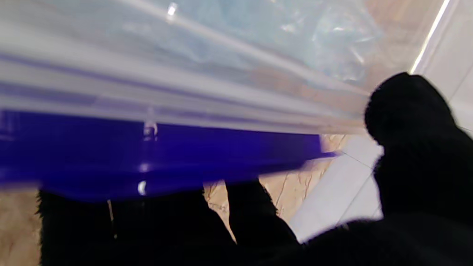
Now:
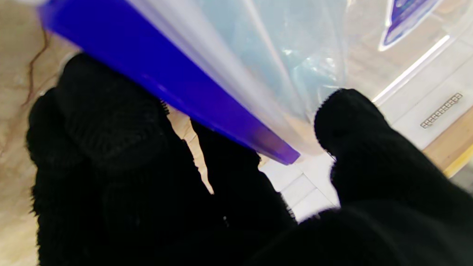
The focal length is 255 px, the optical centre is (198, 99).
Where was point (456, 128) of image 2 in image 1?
out of view
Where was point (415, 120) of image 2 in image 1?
out of view
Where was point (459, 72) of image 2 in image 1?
out of view
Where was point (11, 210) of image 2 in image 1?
out of view
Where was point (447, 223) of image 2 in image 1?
on the gripper
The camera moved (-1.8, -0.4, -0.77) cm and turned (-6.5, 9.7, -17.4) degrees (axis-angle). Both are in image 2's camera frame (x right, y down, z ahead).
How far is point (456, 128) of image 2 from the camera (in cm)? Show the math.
In image 1: out of view, so can't triangulate
Depth ≈ 36.3 cm
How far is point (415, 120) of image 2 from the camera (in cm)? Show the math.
In image 1: out of view, so can't triangulate
Depth ≈ 38.7 cm
